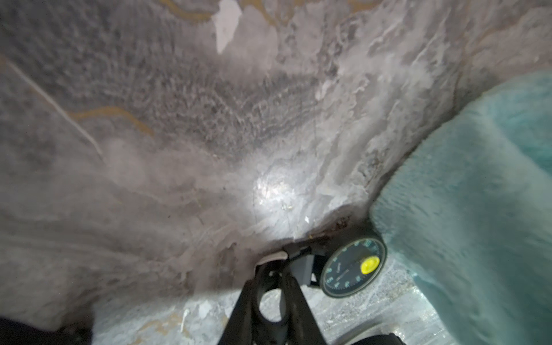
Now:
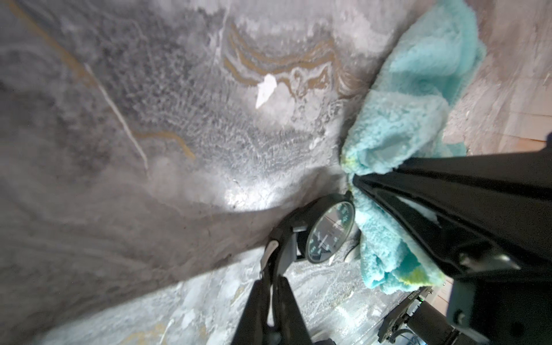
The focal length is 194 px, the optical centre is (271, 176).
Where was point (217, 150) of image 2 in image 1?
[180, 120]
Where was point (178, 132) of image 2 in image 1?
[123, 104]
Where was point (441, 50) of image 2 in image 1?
out of view
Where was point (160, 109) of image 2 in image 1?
[89, 79]
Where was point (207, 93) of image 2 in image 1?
[142, 45]
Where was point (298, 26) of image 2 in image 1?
out of view
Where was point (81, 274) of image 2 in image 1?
[75, 269]
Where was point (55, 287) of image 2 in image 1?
[56, 281]
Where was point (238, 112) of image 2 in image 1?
[193, 63]
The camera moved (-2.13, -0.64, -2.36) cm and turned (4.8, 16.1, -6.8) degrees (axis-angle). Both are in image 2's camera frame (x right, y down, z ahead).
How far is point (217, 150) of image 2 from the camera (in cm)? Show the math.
In image 1: (180, 120)
Lens distortion: small
With the camera's turn undone = (180, 120) rotated by (-4.8, -16.1, 6.8) degrees = (113, 113)
Shift in x = 113 - 217 = -104 px
Pixels from centre = 113 - 271 = -158 px
Depth = (focal length * move right - pixels from centre * move ahead) / shift = (194 * (-2.13) - (-158) * (-2.36)) / (-104) = (-413.22 - 372.88) / (-104) = -786.1 / (-104) = 7.6 cm
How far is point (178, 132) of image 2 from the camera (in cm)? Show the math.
In image 1: (123, 104)
Lens distortion: small
With the camera's turn undone = (123, 104) rotated by (-4.8, -16.1, 6.8) degrees = (32, 78)
Shift in x = 32 - 178 = -146 px
Pixels from centre = 32 - 271 = -239 px
Depth = (focal length * move right - pixels from centre * move ahead) / shift = (194 * (-2.13) - (-239) * (-2.36)) / (-146) = (-413.22 - 564.04) / (-146) = -977.26 / (-146) = 6.7 cm
